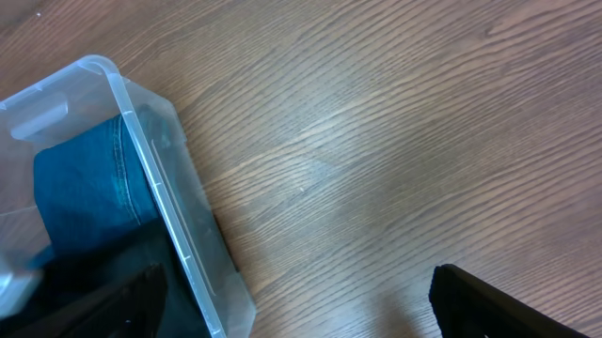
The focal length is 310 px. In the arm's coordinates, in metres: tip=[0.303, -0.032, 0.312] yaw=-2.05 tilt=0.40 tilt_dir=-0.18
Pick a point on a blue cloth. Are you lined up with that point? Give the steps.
Blue cloth: pixel (92, 195)
Where the gripper would land: (329, 183)
Offset right in the picture: about -0.296 m
Offset up in the picture: about -0.014 m
Picture right, in the arm's axes = (cos(yaw), sin(yaw)) = (cos(-2.05), sin(-2.05)) = (-0.461, -0.887)
Picture up, in the arm's axes = (-sin(yaw), cos(yaw)) = (0.887, -0.461)
Move = offset right * picture right + offset up * picture up = -0.296 * (-0.461, -0.887) + (-0.014) * (0.887, -0.461) = (0.124, 0.269) m
Target = tip + move = (0.303, -0.032) + (0.124, 0.269) = (0.427, 0.237) m
Length of the move = sqrt(0.124^2 + 0.269^2) = 0.296 m
Lined up (within 0.02 m)? 0.296 >= 0.02, so no
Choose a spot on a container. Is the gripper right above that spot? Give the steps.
Container: pixel (85, 94)
Where the gripper would land: (329, 183)
Offset right in the picture: about -0.287 m
Offset up in the picture: about 0.110 m
Picture right, in the arm's axes = (cos(yaw), sin(yaw)) = (cos(-2.05), sin(-2.05)) = (-0.461, -0.887)
Picture up, in the arm's axes = (-sin(yaw), cos(yaw)) = (0.887, -0.461)
Move = offset right * picture right + offset up * picture up = -0.287 * (-0.461, -0.887) + 0.110 * (0.887, -0.461) = (0.230, 0.204) m
Target = tip + move = (0.303, -0.032) + (0.230, 0.204) = (0.533, 0.172) m
Length of the move = sqrt(0.230^2 + 0.204^2) = 0.307 m
Lined up (within 0.02 m)? 0.307 >= 0.02, so no
